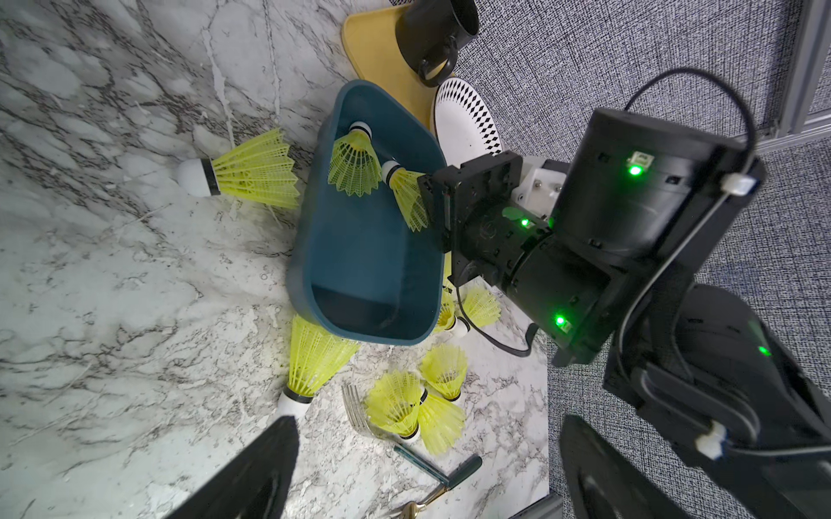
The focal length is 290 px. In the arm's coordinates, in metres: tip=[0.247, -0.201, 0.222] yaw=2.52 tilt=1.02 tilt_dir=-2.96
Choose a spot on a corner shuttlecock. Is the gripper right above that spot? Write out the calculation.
Corner shuttlecock: pixel (321, 352)
Where the gripper would land: (225, 368)
Error right in the picture ≈ 0.054 m
Error up in the picture ≈ 0.010 m
Picture right, in the arm's axes = (cos(yaw), sin(yaw)) = (cos(2.52), sin(2.52)) = (-0.813, 0.582)
Picture up, in the arm's axes = (-sin(yaw), cos(yaw)) = (-0.582, -0.813)
Move = error right × picture right + error up × picture up = 0.054 × (-0.813, 0.582) + 0.010 × (-0.582, -0.813) = (-0.050, 0.023) m
Goal = tip + move = (0.247, -0.201) + (-0.050, 0.023) = (0.197, -0.178) m
Distance to move = √((-0.050)² + 0.023²) = 0.055 m
Lined up (within 0.02 m)? 0.055 ≥ 0.02, so no
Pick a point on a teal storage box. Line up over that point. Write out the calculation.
Teal storage box: pixel (365, 273)
Where the gripper would land: (225, 368)
Error right in the picture ≈ 0.128 m
Error up in the picture ≈ 0.087 m
Picture right, in the arm's axes = (cos(yaw), sin(yaw)) = (cos(2.52), sin(2.52)) = (-0.813, 0.582)
Picture up, in the arm's axes = (-sin(yaw), cos(yaw)) = (-0.582, -0.813)
Move = error right × picture right + error up × picture up = 0.128 × (-0.813, 0.582) + 0.087 × (-0.582, -0.813) = (-0.155, 0.004) m
Goal = tip + move = (0.247, -0.201) + (-0.155, 0.004) = (0.092, -0.197) m
Distance to move = √((-0.155)² + 0.004²) = 0.155 m
Lined up to begin with (within 0.02 m)? 0.155 ≥ 0.02, so no
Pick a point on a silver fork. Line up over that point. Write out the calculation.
Silver fork: pixel (362, 426)
Where the gripper would land: (225, 368)
Error right in the picture ≈ 0.134 m
Error up in the picture ≈ -0.069 m
Picture right, in the arm's axes = (cos(yaw), sin(yaw)) = (cos(2.52), sin(2.52)) = (-0.813, 0.582)
Picture up, in the arm's axes = (-sin(yaw), cos(yaw)) = (-0.582, -0.813)
Move = error right × picture right + error up × picture up = 0.134 × (-0.813, 0.582) + (-0.069) × (-0.582, -0.813) = (-0.069, 0.134) m
Goal = tip + move = (0.247, -0.201) + (-0.069, 0.134) = (0.178, -0.067) m
Distance to move = √((-0.069)² + 0.134²) = 0.151 m
Lined up to begin with (within 0.02 m)? 0.151 ≥ 0.02, so no
